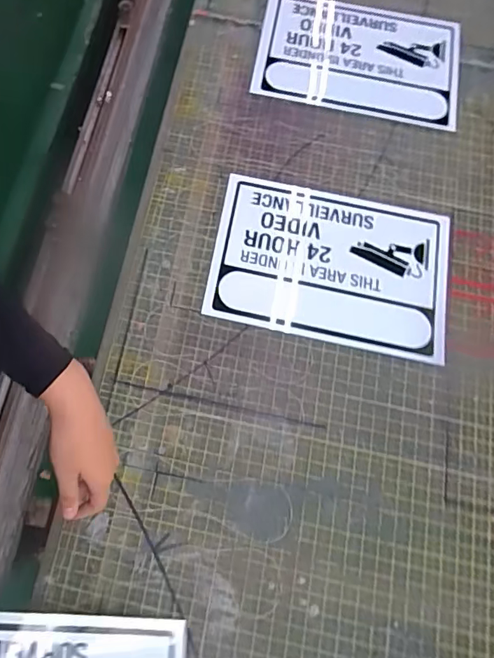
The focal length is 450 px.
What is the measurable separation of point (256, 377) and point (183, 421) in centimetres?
12.4

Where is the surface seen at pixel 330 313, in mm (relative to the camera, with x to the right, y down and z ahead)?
(113, -22, 718)

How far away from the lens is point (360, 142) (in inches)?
32.25

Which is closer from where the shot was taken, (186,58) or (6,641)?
(6,641)

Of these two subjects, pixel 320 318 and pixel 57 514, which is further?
pixel 320 318

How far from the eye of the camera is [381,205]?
31.29 inches

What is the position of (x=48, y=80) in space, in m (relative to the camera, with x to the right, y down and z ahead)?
(-0.809, -1.006, 1.724)

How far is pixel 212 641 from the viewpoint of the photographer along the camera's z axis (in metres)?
0.549

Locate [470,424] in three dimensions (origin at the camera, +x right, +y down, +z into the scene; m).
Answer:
(0.292, 0.132, 0.702)

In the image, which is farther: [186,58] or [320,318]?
[186,58]

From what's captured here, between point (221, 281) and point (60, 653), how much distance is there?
0.523 m

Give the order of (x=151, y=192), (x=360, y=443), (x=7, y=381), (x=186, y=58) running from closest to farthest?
(x=7, y=381) < (x=360, y=443) < (x=151, y=192) < (x=186, y=58)

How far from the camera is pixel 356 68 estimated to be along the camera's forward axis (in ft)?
2.865

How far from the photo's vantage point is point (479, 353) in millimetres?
732

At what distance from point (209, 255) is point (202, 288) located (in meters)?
0.058

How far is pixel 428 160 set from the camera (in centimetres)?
83.3

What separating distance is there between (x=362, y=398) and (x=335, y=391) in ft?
0.123

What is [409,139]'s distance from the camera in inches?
33.06

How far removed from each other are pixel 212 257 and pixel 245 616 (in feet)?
1.612

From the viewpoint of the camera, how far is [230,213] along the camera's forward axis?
2.433ft

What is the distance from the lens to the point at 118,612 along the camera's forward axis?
52.9cm

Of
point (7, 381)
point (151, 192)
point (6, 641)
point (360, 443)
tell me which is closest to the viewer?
point (6, 641)

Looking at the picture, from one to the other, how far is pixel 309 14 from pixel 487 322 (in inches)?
24.68
